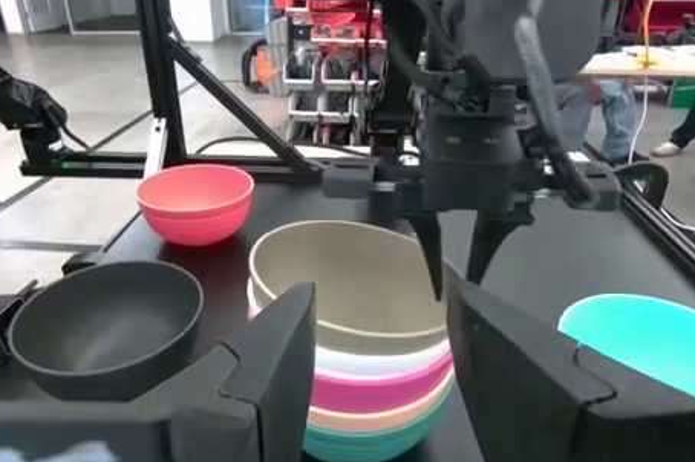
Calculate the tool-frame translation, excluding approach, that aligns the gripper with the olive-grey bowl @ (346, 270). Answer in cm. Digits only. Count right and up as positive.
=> -0.1, -12.7
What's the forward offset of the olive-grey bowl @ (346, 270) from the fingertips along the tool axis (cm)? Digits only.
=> 26.6
